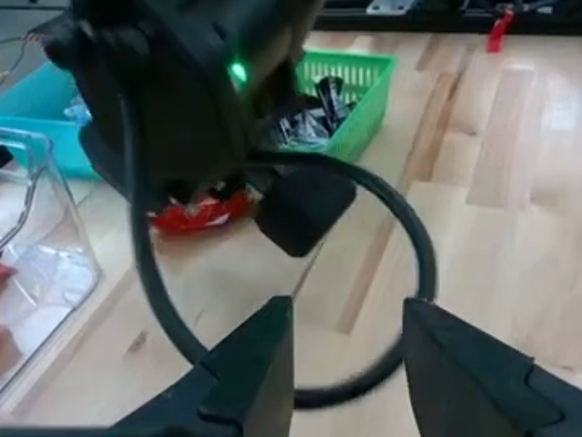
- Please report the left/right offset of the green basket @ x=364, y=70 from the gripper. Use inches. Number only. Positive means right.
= +1.7
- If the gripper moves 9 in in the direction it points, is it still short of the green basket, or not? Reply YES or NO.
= YES.
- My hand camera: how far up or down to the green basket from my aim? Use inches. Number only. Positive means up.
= +1.1
